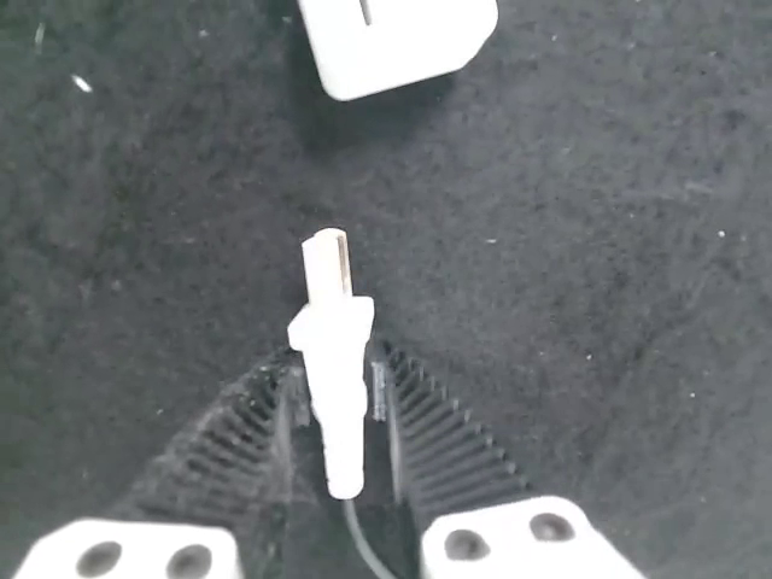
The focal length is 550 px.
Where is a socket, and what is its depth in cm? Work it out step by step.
Location: (392, 41)
Opposite edges: (313, 50), (478, 50)
Apparent size = 478 - 313 = 165 px
Actual size ≈ 2.8 cm
Distance from the camera = focal length × actual size / apparent size = 550 × 2.8 / 165 = 9.3 cm
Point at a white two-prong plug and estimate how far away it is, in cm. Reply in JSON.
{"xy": [328, 319], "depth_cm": 11.0}
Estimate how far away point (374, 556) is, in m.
0.132
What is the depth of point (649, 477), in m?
0.136
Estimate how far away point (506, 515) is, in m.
0.078
